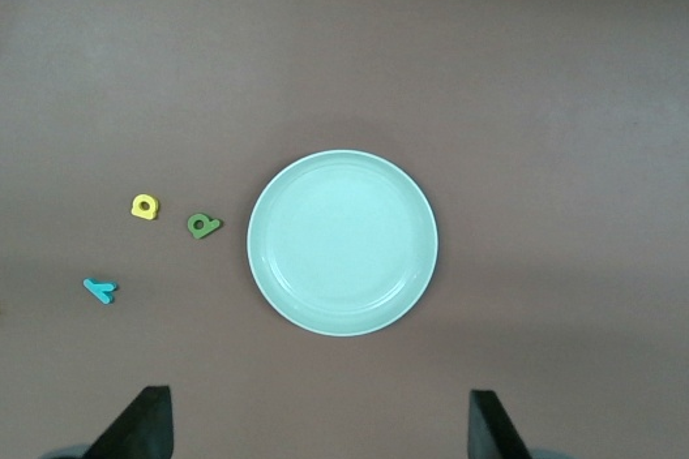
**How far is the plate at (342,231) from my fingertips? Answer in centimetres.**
38.8

